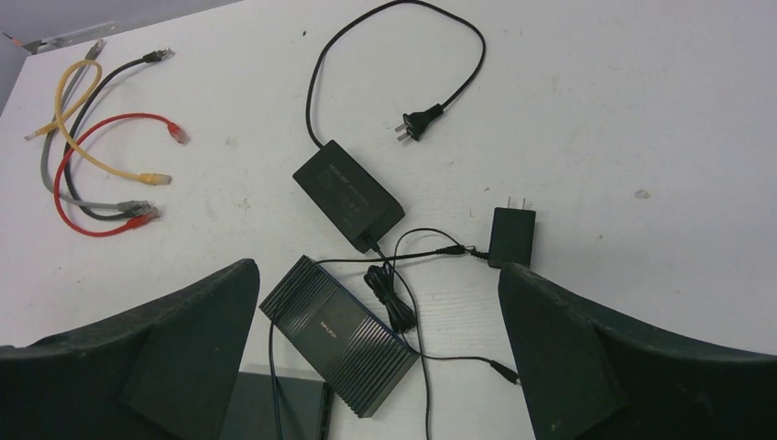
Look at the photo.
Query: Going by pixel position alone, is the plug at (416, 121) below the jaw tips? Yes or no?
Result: no
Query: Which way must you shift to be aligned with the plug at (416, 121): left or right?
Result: right
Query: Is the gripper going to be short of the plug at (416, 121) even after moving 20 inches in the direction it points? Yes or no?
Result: no
